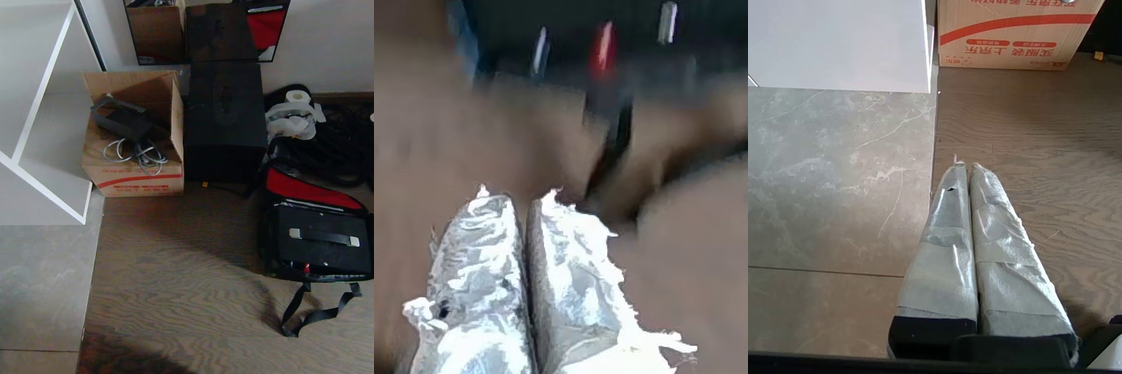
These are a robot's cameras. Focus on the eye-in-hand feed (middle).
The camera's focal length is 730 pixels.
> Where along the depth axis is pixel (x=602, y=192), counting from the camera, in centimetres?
approximately 69.1 cm
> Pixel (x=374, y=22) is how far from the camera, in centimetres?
approximately 68.5 cm
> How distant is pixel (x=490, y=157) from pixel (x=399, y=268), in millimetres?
approximately 161 mm
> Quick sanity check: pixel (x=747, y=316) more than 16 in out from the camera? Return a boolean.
true
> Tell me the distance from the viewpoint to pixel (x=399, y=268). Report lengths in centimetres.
approximately 75.3 cm
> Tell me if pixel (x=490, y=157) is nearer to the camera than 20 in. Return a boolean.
false
